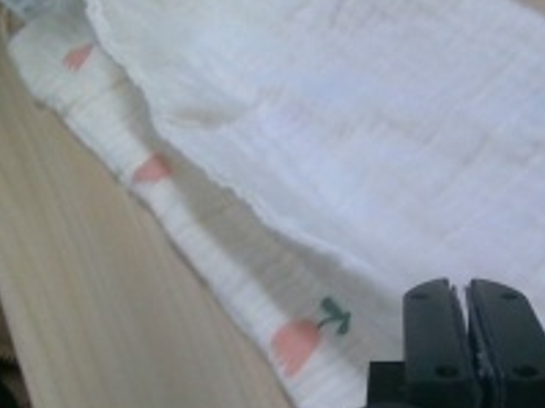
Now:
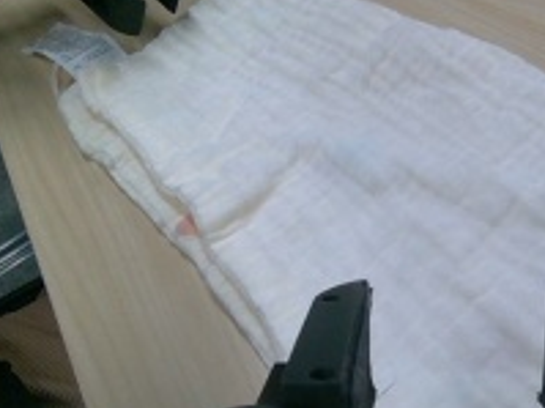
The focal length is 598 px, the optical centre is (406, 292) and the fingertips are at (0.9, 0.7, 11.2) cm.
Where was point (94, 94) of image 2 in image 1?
[46, 37]
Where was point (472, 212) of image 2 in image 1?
[443, 150]
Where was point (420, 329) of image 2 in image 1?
[389, 266]
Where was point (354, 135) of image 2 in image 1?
[320, 76]
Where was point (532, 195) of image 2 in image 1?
[506, 131]
